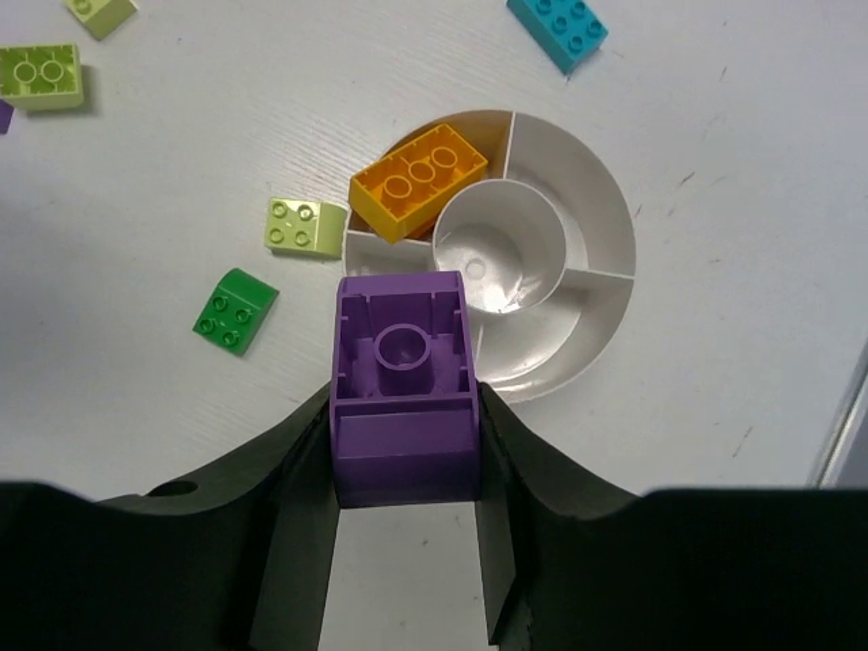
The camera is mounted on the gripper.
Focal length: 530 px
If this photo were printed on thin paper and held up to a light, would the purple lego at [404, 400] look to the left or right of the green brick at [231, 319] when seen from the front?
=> right
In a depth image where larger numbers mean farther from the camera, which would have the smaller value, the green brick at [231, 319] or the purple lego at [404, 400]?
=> the purple lego
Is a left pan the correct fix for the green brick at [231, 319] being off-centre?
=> yes
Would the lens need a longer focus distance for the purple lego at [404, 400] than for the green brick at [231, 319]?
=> no
